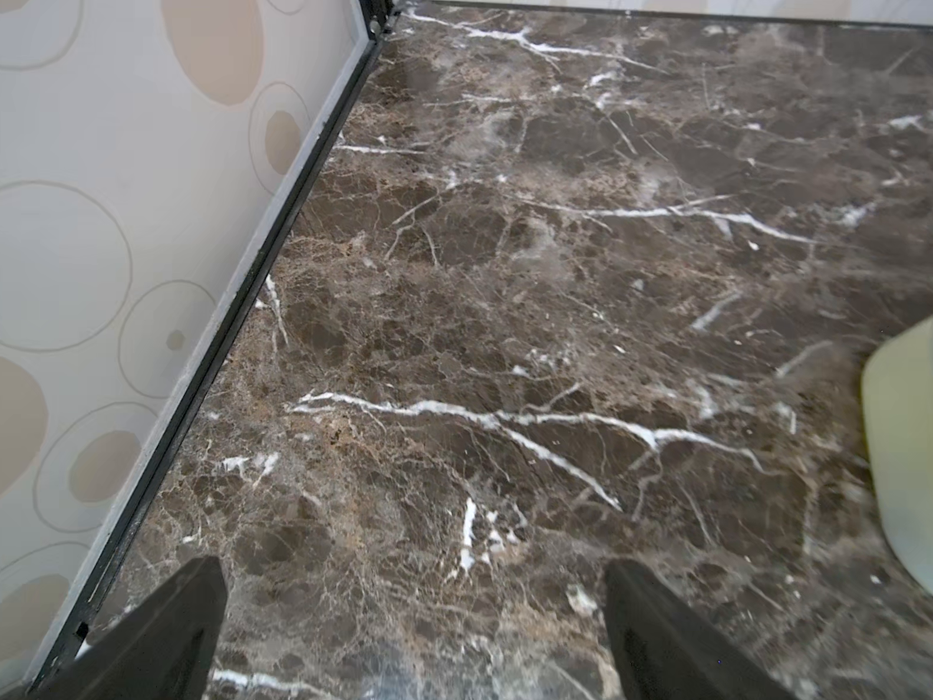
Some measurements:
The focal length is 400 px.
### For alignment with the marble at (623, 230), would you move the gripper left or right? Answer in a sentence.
From the hand's current position, the marble at (623, 230) is to the right.

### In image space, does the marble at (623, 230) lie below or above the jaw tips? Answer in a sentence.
The marble at (623, 230) appears above the jaw tips in the image.

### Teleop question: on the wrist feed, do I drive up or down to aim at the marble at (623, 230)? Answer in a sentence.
For the fingers to point right at the marble at (623, 230), the wrist-cam view says move up.

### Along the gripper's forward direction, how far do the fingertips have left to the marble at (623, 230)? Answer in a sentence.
The forward offset of the marble at (623, 230) from the gripper's fingertips along the tool axis is 24.7 centimetres.

